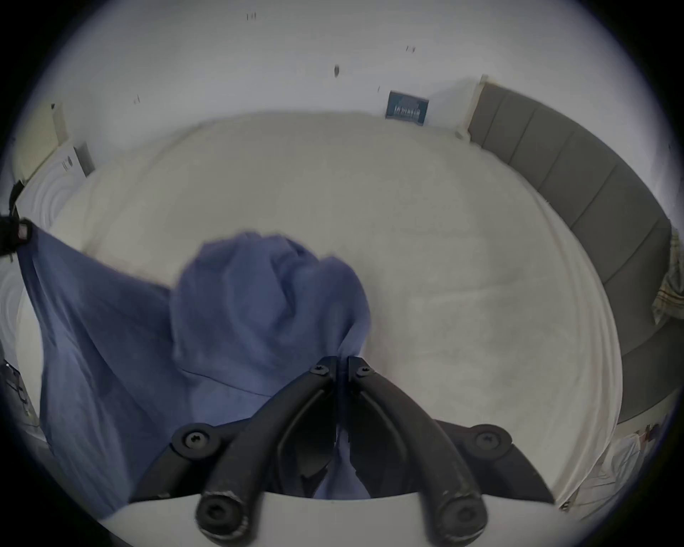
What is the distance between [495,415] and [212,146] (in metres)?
0.686

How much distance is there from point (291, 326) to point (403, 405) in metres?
0.098

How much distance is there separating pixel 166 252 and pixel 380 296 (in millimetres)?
258

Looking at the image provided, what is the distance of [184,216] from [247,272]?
17.8 cm

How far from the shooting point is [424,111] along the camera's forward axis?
650 mm

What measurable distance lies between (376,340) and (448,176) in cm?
34.8

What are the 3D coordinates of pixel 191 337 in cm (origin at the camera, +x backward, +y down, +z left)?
(-13.5, 5.3, 12.7)

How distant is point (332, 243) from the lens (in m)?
0.214

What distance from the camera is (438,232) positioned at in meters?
0.237

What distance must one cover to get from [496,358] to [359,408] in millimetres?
172

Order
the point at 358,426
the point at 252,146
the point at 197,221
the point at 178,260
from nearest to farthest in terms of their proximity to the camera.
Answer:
the point at 358,426 < the point at 178,260 < the point at 197,221 < the point at 252,146

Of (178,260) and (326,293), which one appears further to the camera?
(178,260)

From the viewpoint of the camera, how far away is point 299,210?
0.238m

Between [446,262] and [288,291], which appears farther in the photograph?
[446,262]

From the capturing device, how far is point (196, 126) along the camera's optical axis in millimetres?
525

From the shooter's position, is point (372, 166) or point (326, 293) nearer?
point (326, 293)

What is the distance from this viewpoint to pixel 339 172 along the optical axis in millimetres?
296

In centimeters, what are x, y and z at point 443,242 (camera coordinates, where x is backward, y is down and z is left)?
(-22.9, -3.9, -12.6)

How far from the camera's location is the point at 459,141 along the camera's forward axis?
1.804ft

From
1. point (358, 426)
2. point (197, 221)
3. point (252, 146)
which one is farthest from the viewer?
point (252, 146)

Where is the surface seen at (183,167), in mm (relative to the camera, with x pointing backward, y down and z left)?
(-303, -225, 335)

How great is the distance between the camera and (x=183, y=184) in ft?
0.872

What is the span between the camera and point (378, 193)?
0.888ft
